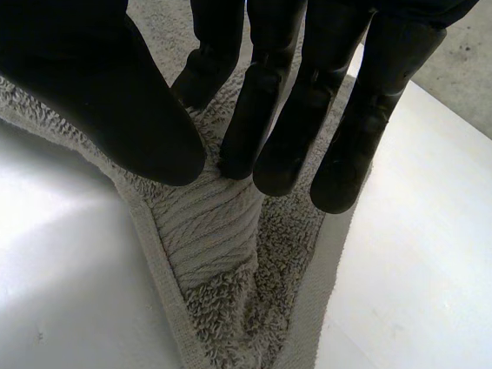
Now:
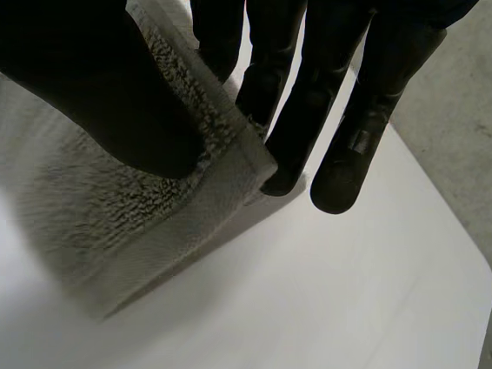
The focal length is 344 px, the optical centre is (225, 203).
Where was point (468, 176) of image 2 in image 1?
out of view
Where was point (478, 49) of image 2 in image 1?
out of view
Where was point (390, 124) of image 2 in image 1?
[488, 137]
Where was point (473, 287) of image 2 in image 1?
out of view
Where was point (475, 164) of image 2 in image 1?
out of view
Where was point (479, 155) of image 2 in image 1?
out of view
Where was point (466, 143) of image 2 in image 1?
out of view
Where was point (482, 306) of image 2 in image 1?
out of view
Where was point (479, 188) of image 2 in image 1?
out of view
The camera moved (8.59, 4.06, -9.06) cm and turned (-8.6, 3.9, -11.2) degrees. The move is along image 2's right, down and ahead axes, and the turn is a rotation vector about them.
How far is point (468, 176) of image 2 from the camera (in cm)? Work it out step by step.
Same point in image 1: out of view, so can't triangulate
Depth ≈ 58.2 cm
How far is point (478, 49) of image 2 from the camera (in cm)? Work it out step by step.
Same point in image 1: out of view, so can't triangulate
Depth ≈ 52.3 cm
